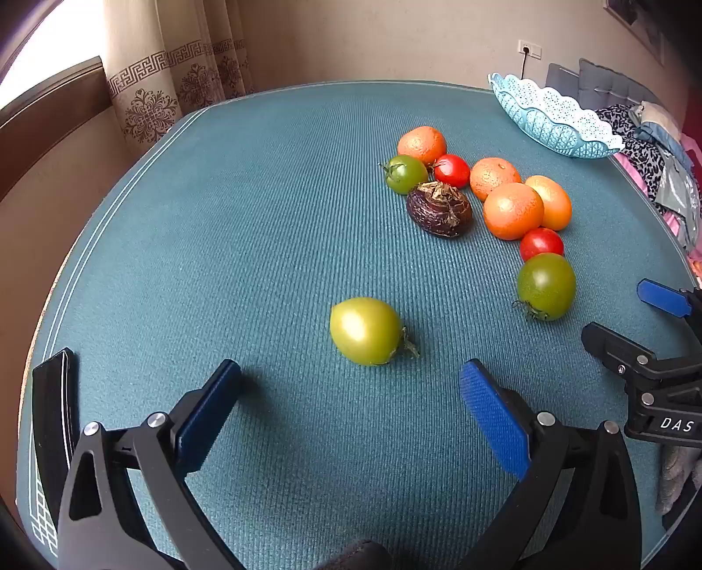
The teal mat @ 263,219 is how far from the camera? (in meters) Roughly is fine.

I'd say 0.17 meters.

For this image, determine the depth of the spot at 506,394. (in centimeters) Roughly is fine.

It's 8 centimeters away.

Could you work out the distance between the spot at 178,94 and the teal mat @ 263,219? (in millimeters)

That's roughly 694 millimeters.

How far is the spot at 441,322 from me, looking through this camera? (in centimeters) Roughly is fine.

Looks like 12 centimeters.

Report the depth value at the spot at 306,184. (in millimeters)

I'd say 190 millimeters.

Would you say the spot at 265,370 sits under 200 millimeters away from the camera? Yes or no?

Yes

